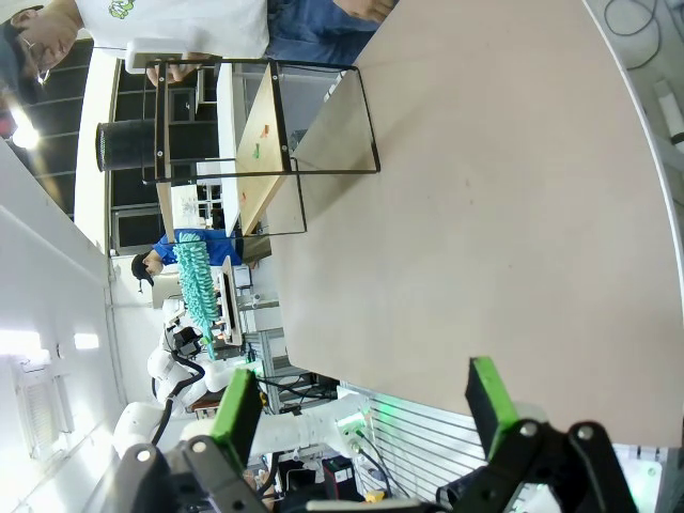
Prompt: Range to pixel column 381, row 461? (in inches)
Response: 40.2

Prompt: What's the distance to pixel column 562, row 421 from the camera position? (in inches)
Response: 12.6

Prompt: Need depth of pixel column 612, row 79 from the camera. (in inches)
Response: 9.2

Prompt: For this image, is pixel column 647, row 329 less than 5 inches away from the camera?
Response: No.

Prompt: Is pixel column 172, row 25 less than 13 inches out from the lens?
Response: No.

